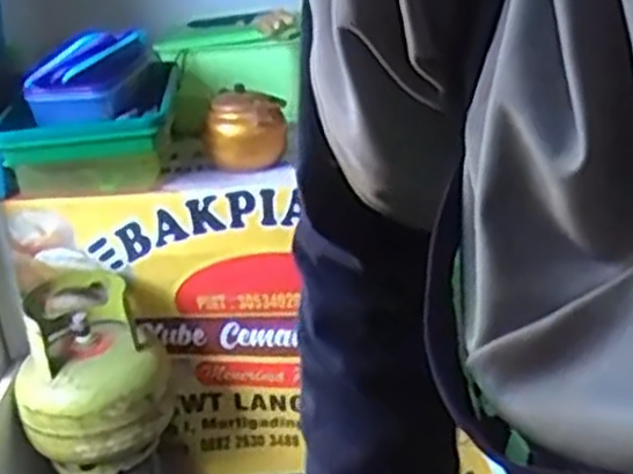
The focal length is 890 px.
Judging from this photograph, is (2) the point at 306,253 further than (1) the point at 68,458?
No

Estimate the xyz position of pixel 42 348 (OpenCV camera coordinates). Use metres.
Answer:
(-0.407, 0.166, 1.302)

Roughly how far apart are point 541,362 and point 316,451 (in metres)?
0.18

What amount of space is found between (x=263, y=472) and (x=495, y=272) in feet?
4.62

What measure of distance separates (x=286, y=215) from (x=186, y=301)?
243 millimetres

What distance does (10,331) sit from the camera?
1.44 metres

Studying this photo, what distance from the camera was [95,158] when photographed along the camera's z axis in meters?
1.31

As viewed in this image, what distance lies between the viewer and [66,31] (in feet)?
5.16

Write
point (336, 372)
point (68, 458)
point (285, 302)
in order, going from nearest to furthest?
point (336, 372)
point (68, 458)
point (285, 302)

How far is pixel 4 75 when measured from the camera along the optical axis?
1397 mm

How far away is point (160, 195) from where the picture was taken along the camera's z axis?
1.35 metres

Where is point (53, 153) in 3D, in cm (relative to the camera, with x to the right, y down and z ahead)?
(-38.2, -12.2, 127.7)

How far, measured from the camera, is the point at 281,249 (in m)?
1.39

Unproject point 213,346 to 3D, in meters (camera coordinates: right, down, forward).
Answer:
(-0.175, 0.186, 1.504)

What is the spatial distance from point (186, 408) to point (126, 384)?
0.22 m

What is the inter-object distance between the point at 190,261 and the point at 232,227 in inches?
3.74

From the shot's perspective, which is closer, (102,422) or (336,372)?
(336,372)

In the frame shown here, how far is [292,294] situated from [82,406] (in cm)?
37.3

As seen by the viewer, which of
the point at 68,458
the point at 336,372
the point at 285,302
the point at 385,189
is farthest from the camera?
the point at 285,302

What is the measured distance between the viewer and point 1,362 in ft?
4.62

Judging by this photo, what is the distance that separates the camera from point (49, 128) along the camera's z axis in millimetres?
1274

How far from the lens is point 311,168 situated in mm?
349

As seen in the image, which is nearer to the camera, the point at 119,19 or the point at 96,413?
the point at 96,413
